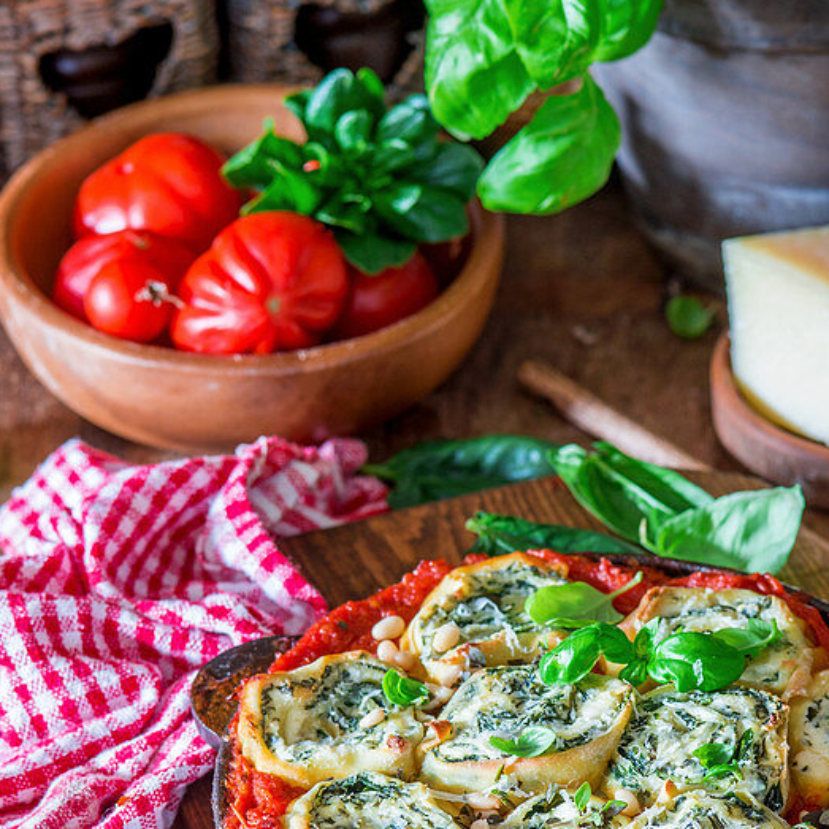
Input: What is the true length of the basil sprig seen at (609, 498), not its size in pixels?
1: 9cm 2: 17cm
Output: 2
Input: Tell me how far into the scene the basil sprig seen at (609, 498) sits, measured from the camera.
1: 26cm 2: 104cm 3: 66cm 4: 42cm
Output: 2
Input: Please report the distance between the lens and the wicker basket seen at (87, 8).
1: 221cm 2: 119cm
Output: 2
